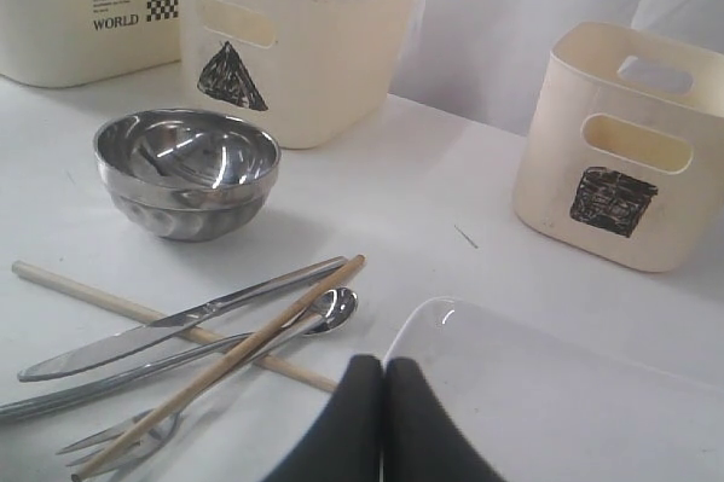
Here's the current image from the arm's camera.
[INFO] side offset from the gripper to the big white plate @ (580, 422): 11.6 centimeters right.
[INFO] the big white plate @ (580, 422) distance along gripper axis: 18.7 centimeters.
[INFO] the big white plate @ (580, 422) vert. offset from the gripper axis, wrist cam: 15.1 centimeters down.
